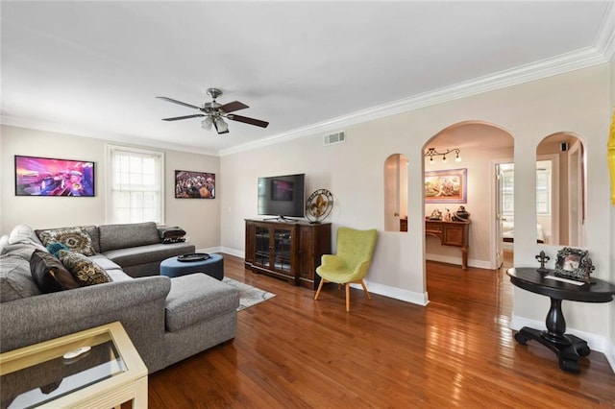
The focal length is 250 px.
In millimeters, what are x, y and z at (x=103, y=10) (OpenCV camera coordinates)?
(-1387, -1322, 1711)

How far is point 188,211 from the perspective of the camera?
593 cm

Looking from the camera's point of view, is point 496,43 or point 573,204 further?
point 573,204

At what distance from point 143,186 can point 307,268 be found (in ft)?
13.0

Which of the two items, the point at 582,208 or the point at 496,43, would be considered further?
the point at 582,208

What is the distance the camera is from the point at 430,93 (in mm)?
3012

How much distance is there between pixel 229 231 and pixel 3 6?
501 centimetres

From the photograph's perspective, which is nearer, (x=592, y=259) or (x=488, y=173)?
(x=592, y=259)

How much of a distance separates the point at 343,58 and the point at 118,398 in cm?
271

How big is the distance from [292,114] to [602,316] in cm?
396

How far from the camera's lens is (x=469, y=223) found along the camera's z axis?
493cm

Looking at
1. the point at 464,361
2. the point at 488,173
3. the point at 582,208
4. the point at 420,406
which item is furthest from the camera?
the point at 488,173

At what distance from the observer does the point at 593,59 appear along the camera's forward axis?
7.20 feet

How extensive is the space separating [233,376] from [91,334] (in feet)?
3.26

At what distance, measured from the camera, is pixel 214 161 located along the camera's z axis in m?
6.42

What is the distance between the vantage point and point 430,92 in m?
3.00

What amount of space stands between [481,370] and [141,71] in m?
4.03

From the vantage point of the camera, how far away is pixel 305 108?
355cm

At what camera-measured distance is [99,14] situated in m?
1.76

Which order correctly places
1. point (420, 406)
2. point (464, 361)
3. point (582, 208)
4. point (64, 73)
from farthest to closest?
point (582, 208), point (64, 73), point (464, 361), point (420, 406)

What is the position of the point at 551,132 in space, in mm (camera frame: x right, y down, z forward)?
(2333, -686, 2412)

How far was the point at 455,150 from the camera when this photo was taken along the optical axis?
16.7 ft

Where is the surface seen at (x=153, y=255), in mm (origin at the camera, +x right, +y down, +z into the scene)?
(-2493, 831, 4070)
